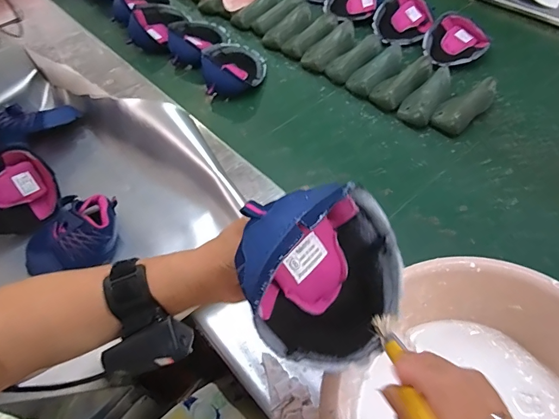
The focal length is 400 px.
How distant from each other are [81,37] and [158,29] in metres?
0.195

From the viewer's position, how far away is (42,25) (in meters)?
1.395

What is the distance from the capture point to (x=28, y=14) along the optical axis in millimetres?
1358

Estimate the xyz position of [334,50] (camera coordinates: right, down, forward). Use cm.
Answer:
(12.8, -36.2, 91.0)

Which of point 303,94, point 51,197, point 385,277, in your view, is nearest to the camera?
point 385,277

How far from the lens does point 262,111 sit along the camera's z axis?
0.883 metres

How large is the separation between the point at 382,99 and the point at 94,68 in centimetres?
73.0

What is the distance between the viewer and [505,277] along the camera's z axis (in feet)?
1.397

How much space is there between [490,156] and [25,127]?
857mm

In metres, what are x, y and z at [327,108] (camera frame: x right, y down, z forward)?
(0.104, -0.215, 0.852)

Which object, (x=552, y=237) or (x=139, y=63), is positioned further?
(x=139, y=63)

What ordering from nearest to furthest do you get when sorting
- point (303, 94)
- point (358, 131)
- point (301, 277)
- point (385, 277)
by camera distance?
point (301, 277) → point (385, 277) → point (358, 131) → point (303, 94)

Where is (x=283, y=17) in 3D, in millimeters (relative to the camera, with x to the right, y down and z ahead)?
(13, -496, 1040)

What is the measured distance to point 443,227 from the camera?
639 mm

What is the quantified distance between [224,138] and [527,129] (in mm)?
608

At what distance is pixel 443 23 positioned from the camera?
930mm

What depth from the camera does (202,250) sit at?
0.354 m

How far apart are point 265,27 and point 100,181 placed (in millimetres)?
581

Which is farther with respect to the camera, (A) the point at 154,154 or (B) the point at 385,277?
(A) the point at 154,154

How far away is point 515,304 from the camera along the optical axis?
17.54 inches

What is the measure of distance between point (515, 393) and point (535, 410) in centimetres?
2.5

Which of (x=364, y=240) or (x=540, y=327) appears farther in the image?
(x=540, y=327)

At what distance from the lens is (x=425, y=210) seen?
2.178 ft
